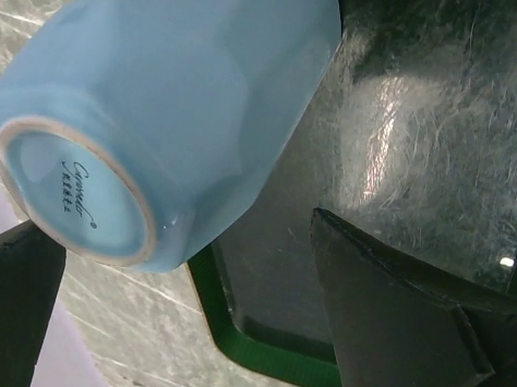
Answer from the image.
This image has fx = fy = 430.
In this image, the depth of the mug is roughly 8.8cm.
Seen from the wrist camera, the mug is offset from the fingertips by 0.7cm left.
